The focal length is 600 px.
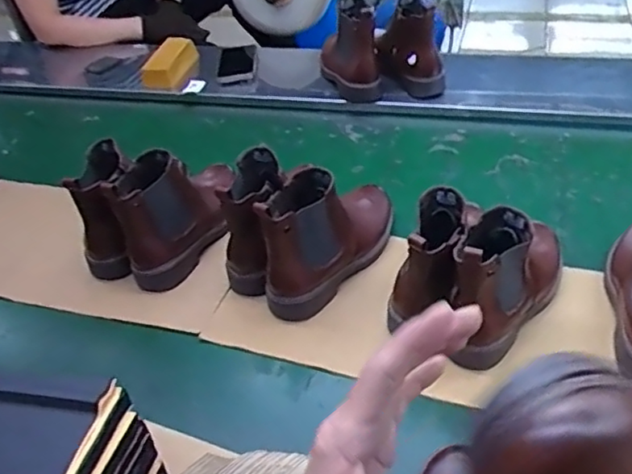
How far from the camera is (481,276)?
0.62m

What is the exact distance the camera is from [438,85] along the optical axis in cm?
112.1

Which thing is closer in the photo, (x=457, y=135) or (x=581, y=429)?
(x=581, y=429)

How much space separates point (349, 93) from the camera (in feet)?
3.75

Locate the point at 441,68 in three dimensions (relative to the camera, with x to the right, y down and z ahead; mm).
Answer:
(230, -309, 1106)

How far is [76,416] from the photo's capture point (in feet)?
1.57

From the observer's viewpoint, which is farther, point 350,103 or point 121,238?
point 350,103

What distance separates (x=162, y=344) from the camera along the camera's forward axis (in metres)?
0.78

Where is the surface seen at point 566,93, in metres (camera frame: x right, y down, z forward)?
(0.460, -0.265, 1.107)

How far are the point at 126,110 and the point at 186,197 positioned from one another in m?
0.52

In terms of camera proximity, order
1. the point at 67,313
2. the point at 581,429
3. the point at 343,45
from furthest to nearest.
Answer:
the point at 343,45
the point at 67,313
the point at 581,429

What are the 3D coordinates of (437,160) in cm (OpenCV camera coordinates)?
(20.5, -13.0, 101.9)

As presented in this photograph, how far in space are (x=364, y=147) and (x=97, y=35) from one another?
0.88 metres

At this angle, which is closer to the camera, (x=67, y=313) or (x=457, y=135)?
(x=67, y=313)

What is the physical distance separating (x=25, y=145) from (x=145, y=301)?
2.009 feet

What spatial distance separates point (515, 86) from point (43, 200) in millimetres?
869

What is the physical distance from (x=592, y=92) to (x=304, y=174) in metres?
0.67

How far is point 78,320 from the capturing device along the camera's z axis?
831mm

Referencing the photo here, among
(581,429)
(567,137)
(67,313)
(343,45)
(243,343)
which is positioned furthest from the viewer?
(343,45)

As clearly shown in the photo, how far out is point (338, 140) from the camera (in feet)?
3.65

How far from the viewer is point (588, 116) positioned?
3.463ft

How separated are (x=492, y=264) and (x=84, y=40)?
53.17 inches

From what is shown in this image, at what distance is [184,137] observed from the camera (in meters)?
1.20
